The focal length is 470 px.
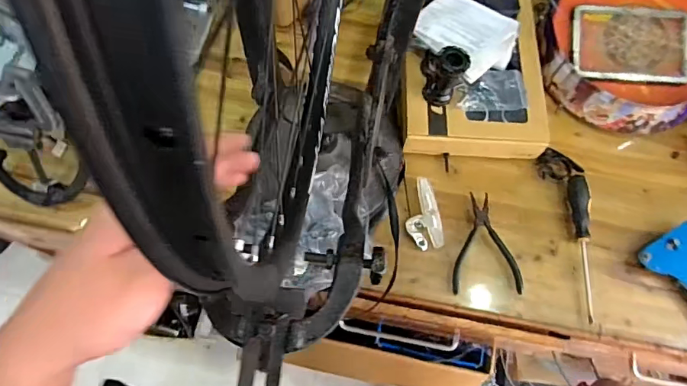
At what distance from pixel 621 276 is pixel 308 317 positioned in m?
0.596

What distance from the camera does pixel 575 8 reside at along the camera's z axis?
77.3 cm

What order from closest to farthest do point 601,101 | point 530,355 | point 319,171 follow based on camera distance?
point 319,171, point 601,101, point 530,355

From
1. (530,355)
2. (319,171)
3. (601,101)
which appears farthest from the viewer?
(530,355)

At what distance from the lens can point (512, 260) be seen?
0.700m

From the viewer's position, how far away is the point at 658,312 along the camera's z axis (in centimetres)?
70.5

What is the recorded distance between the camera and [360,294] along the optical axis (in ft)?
2.205

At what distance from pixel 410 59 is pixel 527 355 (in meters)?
0.701

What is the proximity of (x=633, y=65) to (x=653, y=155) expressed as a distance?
6.23 inches

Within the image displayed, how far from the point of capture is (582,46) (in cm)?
77.3

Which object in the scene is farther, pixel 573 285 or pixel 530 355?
pixel 530 355

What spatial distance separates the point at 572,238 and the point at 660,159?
0.240 metres

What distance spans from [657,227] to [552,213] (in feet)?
0.527

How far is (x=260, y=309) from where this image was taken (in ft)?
1.076

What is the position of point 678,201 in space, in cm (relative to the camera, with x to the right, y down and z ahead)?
(54.7, 1.4, 76.9)

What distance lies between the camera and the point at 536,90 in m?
0.743

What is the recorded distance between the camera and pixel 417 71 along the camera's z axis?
0.754 metres

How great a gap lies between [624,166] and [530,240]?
23.5 cm

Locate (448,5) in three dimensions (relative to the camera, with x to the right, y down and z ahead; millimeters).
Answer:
(166, -297, 746)

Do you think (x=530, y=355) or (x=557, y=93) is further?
(x=530, y=355)

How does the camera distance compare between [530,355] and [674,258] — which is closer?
[674,258]

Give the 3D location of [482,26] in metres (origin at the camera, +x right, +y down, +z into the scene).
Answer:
(0.213, -0.255, 0.718)

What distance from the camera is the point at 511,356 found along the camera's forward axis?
1.054 metres
